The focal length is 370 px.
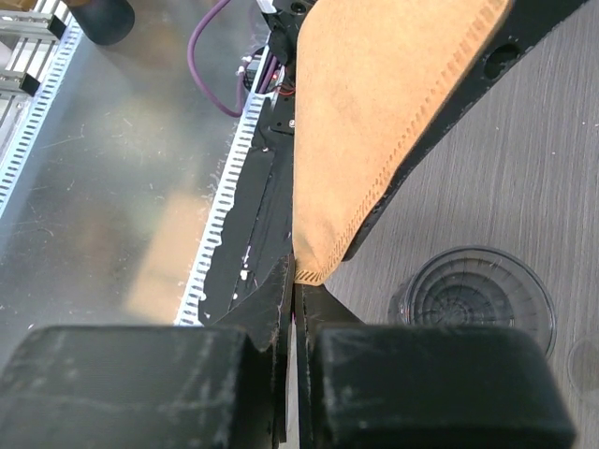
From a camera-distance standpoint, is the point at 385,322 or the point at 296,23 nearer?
the point at 296,23

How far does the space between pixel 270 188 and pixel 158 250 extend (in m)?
0.177

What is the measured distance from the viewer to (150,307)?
48.8 centimetres

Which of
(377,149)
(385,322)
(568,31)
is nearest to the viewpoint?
(377,149)

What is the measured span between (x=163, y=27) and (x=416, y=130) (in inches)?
26.12

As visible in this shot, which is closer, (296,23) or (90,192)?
(296,23)

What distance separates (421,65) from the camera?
75mm

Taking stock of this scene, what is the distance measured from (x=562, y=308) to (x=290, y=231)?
0.329 metres

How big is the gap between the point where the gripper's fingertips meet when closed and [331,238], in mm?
42

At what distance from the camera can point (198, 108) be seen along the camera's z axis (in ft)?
1.818

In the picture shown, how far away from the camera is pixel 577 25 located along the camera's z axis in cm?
48.9

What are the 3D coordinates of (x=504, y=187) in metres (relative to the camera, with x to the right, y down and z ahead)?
(0.254, -0.046, 0.453)

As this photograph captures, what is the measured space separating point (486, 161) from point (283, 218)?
27.1 cm

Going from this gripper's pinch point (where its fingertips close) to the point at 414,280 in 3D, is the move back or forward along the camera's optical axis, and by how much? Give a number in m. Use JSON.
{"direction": "forward", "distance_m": 0.128}

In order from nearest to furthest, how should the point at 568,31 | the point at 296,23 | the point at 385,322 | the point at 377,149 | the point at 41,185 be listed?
the point at 377,149 → the point at 296,23 → the point at 385,322 → the point at 568,31 → the point at 41,185

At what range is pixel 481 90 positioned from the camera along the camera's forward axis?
69mm

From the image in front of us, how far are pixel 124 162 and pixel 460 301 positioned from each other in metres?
0.495

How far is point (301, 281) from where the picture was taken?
4.68 inches

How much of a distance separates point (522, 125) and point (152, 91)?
54.0cm

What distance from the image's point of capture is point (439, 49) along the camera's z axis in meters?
0.071

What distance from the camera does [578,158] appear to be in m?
0.447

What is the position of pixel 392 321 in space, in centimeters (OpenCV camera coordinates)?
(10.9, 11.6, 43.5)

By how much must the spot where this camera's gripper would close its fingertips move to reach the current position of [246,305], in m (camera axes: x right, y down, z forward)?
(-0.011, 0.003, -0.054)

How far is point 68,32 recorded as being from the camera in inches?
25.15

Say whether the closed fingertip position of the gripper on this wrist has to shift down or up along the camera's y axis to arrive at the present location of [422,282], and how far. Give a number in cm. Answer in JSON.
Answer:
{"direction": "down", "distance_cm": 2.7}

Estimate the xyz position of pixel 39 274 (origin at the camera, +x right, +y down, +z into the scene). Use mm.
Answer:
(-380, 73, 528)

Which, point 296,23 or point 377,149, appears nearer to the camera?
point 377,149
